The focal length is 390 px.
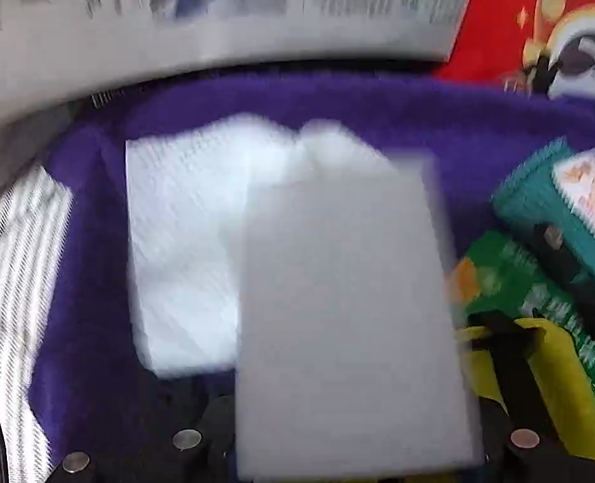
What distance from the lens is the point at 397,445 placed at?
6.9 centimetres

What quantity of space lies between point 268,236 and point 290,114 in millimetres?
97

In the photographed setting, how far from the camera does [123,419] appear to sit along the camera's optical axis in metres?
0.105

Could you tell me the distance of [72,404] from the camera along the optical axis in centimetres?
9.3

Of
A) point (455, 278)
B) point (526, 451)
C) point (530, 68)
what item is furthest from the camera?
point (530, 68)

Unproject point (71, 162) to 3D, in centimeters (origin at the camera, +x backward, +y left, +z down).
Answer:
(-14.6, 9.8, -3.5)

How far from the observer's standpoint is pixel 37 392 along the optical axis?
9.6cm

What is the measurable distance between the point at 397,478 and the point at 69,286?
0.115 m

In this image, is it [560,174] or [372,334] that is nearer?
[372,334]

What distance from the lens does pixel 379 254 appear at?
89 millimetres

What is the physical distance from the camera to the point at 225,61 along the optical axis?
165 millimetres

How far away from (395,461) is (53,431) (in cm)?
9.4

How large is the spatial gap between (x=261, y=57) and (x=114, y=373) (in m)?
0.146

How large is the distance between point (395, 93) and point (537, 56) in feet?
0.321

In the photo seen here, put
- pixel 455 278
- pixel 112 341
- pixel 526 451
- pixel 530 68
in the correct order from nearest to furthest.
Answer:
pixel 526 451, pixel 112 341, pixel 455 278, pixel 530 68

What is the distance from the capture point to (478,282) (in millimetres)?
153

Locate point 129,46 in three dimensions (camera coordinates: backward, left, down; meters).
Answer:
(-0.140, 0.074, -0.083)

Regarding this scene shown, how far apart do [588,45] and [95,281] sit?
0.923ft

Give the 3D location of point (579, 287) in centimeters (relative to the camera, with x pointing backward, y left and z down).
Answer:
(-13.7, -12.2, 1.9)

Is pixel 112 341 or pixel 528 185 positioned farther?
pixel 528 185

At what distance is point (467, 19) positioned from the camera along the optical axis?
0.170m

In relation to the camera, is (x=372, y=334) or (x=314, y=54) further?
(x=314, y=54)

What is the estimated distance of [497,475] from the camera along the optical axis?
60 mm
